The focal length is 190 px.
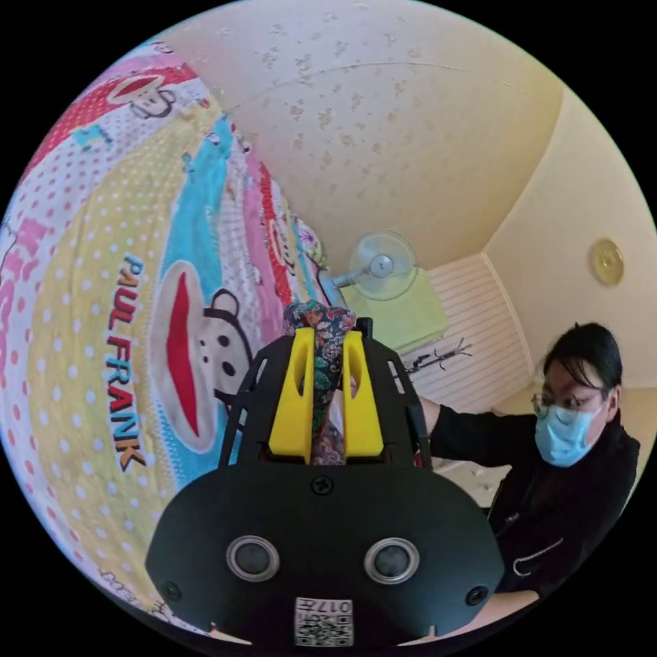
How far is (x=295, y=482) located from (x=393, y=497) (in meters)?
0.029

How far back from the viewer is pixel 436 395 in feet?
6.434

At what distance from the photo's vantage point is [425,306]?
197.1 centimetres

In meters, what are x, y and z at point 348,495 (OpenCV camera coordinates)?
(0.005, 0.045, 0.043)

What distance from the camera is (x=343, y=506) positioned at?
0.041m

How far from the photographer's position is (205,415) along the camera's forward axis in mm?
195

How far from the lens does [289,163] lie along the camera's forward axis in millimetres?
647

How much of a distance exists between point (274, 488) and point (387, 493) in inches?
1.28

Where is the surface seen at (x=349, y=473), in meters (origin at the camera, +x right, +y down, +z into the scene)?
(0.006, 0.041, 0.049)

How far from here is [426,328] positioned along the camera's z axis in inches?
75.81

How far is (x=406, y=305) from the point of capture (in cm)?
197.0

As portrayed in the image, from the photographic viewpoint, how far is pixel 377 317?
76.57 inches

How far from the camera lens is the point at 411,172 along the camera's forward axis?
31.85 inches

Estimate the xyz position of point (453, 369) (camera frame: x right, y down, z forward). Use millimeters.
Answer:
(1446, 405, 1989)
